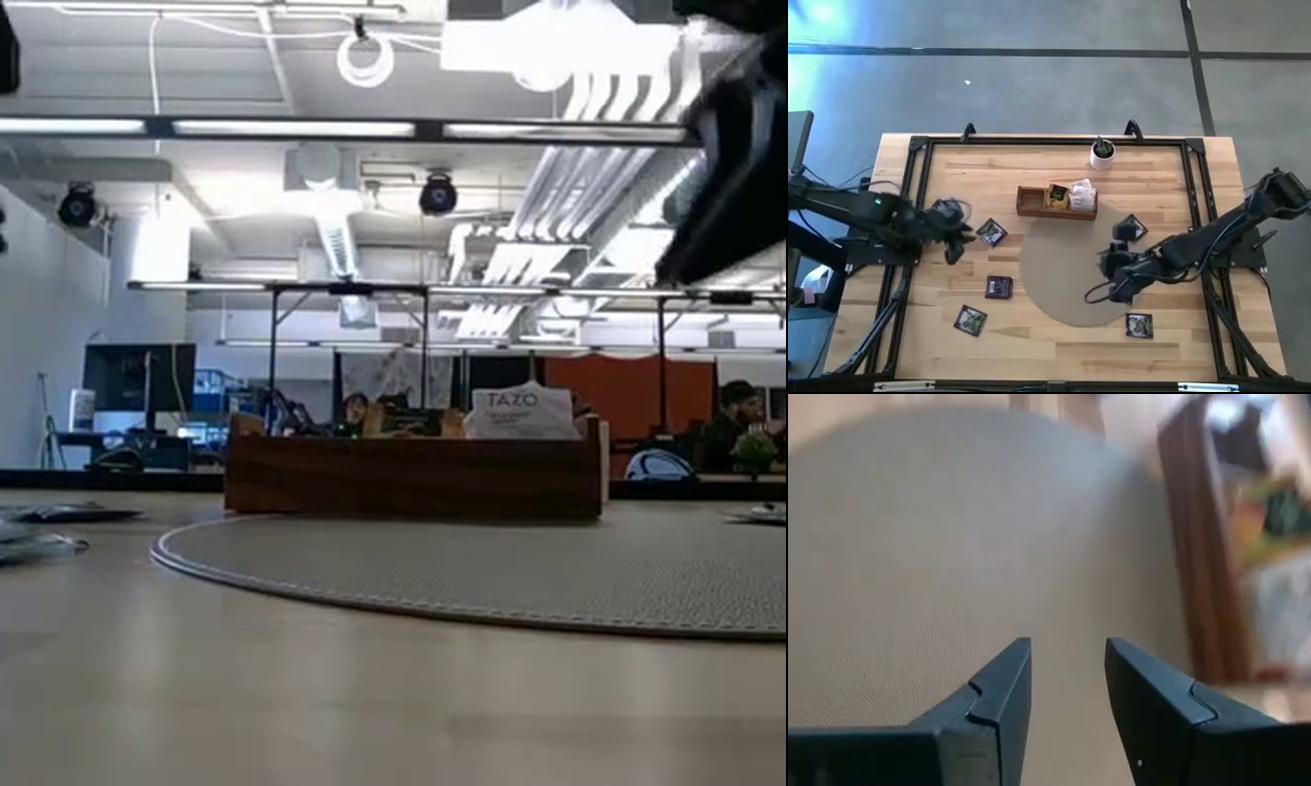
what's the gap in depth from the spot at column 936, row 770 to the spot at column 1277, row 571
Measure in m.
0.208 meters.

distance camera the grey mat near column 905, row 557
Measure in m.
0.216 meters.

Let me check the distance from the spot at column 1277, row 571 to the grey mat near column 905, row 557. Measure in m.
0.245 meters.

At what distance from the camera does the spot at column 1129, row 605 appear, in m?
0.263 meters.

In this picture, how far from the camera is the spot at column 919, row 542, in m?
0.222 meters.

